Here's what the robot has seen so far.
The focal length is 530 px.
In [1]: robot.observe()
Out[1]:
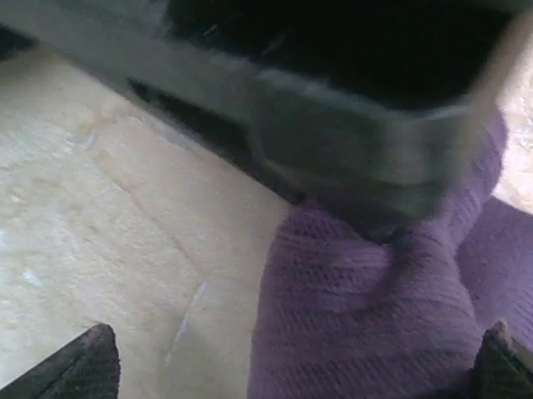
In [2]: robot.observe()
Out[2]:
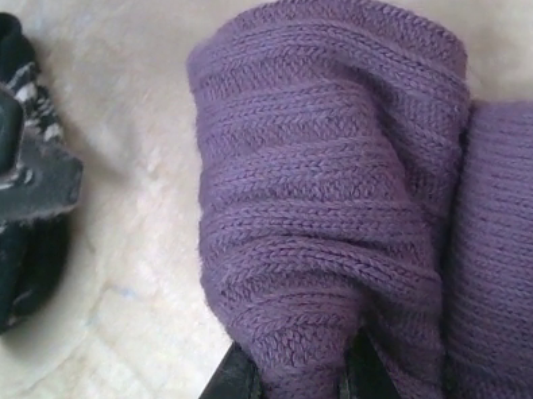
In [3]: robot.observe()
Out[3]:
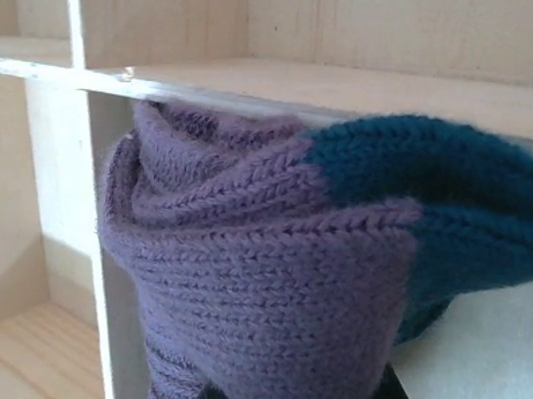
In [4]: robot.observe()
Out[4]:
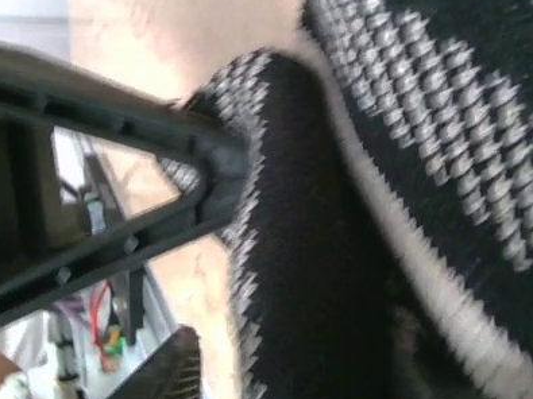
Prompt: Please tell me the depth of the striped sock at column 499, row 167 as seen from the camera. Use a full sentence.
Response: The striped sock at column 499, row 167 sits 6.8 cm from the camera.

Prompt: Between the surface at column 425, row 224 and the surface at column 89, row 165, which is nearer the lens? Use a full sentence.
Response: In the depth comparison of the surface at column 89, row 165 and the surface at column 425, row 224, the closer one is the surface at column 425, row 224.

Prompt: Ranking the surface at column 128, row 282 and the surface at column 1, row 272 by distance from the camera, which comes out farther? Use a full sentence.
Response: Of the two, the surface at column 128, row 282 and the surface at column 1, row 272, the farther is the surface at column 128, row 282.

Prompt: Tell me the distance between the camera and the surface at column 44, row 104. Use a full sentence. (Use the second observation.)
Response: The camera's distance to the surface at column 44, row 104 comes out to 24.0 cm.

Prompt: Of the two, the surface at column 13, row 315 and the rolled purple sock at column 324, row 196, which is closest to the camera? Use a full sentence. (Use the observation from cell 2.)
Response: Checking the surface at column 13, row 315 against the rolled purple sock at column 324, row 196, the one with less depth is the rolled purple sock at column 324, row 196.

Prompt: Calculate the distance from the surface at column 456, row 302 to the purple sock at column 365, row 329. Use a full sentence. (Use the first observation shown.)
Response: distance from the surface at column 456, row 302 to the purple sock at column 365, row 329 is roughly 1.9 cm

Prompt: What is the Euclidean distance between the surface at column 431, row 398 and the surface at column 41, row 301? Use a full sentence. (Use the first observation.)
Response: Measured in 3D, the distance from the surface at column 431, row 398 to the surface at column 41, row 301 is 8.5 cm.

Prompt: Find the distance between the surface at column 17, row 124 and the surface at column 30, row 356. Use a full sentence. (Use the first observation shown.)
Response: A string stretched from the surface at column 17, row 124 to the surface at column 30, row 356 would measure 5.3 cm.

